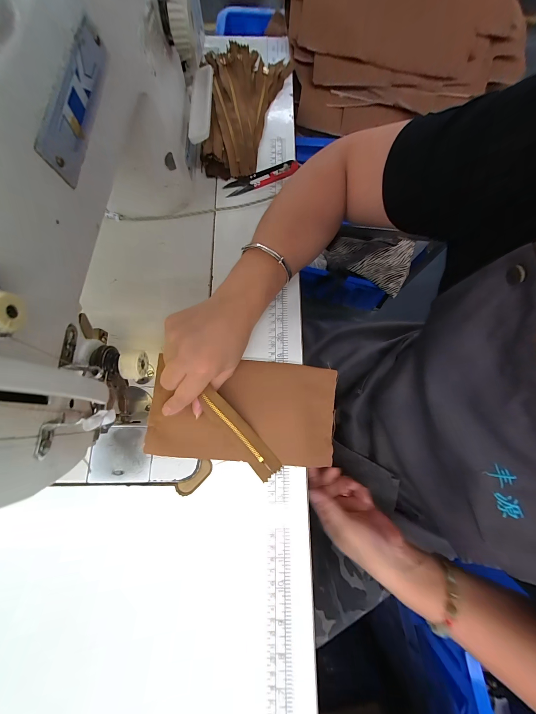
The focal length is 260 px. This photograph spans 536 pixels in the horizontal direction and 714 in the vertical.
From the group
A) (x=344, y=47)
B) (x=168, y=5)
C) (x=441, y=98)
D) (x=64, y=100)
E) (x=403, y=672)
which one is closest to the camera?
(x=64, y=100)

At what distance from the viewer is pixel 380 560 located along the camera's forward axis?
0.295 m

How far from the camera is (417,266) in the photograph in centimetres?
76.6

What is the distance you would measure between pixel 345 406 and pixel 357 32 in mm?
697

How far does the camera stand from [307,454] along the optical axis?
28.3 cm

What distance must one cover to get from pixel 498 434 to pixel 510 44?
0.610 meters

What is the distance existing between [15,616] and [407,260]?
96.3 centimetres

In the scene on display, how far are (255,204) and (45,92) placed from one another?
9.94 inches

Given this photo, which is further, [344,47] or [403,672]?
[403,672]

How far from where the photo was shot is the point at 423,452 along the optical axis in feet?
0.943

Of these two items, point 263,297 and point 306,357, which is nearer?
point 263,297

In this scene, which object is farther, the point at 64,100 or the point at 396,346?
the point at 396,346

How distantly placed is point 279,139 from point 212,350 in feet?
1.138

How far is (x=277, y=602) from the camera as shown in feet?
0.820

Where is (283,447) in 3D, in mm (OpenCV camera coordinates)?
(17, 99, 284)

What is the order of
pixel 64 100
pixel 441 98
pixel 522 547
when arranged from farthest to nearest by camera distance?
pixel 441 98
pixel 522 547
pixel 64 100

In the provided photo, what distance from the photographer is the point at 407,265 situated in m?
0.719

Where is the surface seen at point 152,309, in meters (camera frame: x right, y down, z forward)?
(-0.140, -0.058, 0.317)

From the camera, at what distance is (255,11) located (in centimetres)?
52.3

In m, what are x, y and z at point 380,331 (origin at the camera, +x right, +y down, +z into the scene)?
(0.206, -0.046, 0.480)

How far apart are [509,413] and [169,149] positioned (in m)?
0.405

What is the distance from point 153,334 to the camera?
1.031 ft

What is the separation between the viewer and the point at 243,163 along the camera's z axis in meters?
0.351
